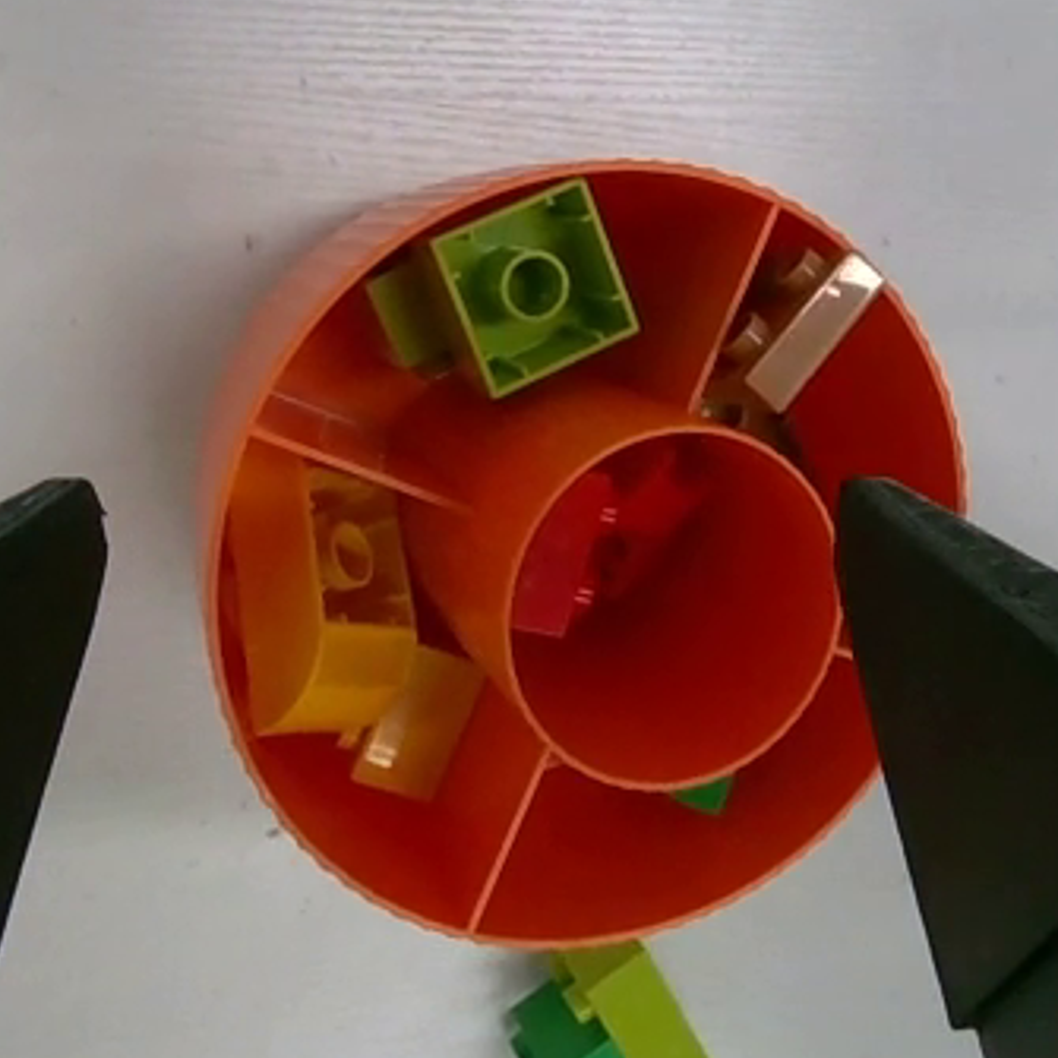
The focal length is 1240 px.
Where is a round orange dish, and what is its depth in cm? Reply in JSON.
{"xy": [544, 418], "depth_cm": 22.2}
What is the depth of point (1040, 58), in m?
0.35
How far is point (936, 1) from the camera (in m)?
0.34
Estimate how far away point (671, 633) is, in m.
0.24
